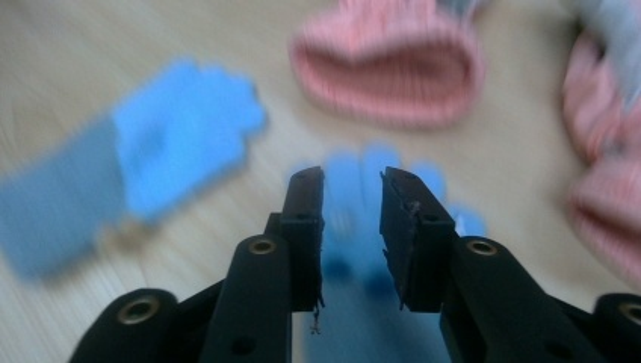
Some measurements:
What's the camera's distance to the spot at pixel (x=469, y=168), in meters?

0.172 meters.

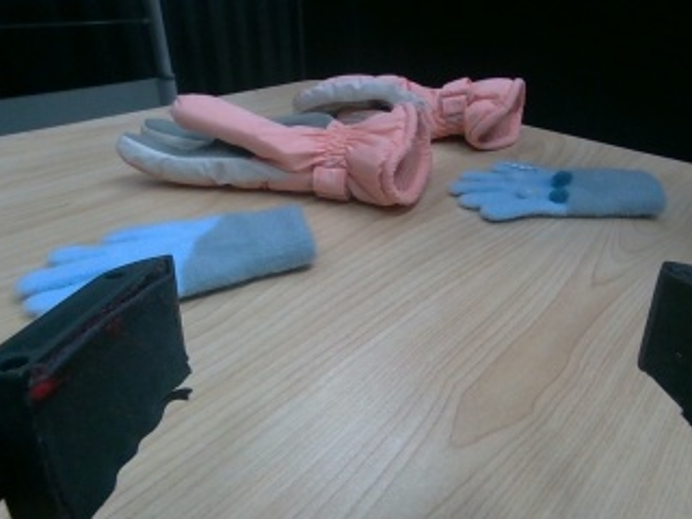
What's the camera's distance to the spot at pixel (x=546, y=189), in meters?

0.308 meters.

